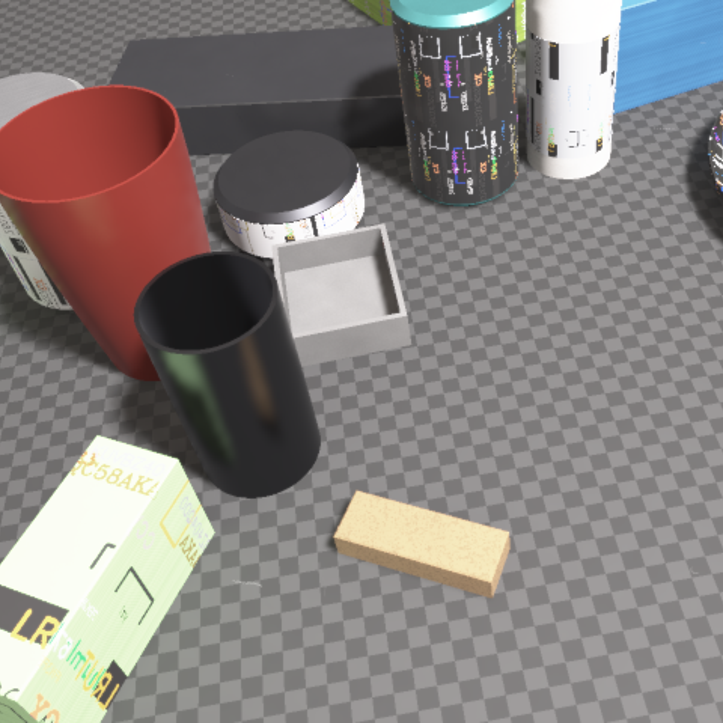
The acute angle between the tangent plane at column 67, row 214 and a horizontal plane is 87°.
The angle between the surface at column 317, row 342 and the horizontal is 89°.
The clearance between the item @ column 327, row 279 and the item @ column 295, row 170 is 0.6 centimeters.
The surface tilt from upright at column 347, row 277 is 90°.
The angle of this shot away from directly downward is 42°.
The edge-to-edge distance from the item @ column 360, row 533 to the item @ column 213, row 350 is 3.3 centimeters.
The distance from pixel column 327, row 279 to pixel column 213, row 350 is 17.1 centimeters.
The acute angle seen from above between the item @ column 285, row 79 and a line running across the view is 5°.
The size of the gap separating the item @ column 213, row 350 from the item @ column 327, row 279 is 2.2 centimeters.
